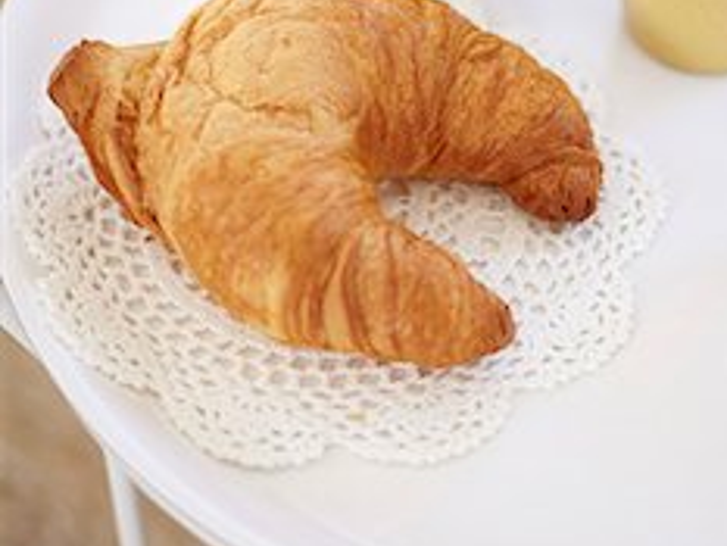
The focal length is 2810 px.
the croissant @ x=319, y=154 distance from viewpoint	0.78 m
